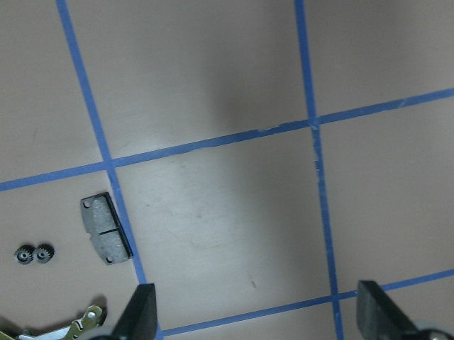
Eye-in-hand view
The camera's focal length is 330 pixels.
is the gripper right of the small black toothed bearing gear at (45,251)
yes
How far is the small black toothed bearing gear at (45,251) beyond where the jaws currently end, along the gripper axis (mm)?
225
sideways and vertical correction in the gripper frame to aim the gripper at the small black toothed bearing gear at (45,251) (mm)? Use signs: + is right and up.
[-234, -65]
